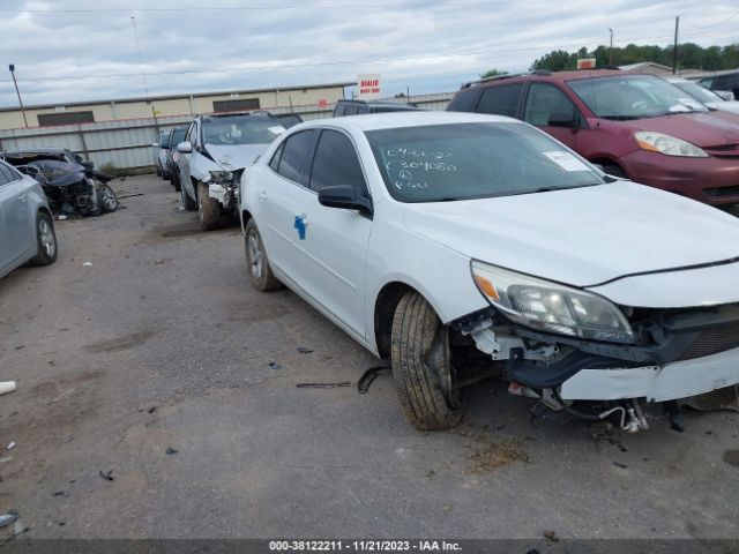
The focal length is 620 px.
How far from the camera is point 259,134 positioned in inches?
407

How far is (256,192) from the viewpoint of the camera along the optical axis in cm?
577

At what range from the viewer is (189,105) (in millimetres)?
37625

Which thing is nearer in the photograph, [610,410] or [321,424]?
[610,410]

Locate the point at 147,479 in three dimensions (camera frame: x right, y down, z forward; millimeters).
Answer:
(-1119, 1020, 3133)

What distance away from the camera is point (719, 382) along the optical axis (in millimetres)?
2748

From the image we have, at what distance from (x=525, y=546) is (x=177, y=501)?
1595 mm

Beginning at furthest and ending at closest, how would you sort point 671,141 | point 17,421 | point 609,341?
1. point 671,141
2. point 17,421
3. point 609,341

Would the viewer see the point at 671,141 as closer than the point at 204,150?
Yes

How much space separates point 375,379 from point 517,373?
1492 millimetres

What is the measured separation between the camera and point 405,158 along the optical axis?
4.00 metres

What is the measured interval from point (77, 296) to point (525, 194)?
5.19 meters

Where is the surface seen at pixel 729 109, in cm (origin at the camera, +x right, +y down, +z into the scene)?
(515, -240, 891)

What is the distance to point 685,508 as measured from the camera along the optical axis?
2.66 m

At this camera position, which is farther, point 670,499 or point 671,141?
point 671,141

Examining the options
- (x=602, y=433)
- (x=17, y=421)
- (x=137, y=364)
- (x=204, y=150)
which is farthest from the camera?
(x=204, y=150)

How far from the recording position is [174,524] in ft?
9.09

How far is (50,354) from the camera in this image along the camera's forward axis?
5035mm

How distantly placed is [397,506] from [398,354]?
771 millimetres

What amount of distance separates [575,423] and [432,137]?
207 cm

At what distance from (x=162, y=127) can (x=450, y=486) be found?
91.4ft

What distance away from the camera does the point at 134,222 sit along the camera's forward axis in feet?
39.9

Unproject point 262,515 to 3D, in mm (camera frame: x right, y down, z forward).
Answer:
(-479, 1069, 2791)
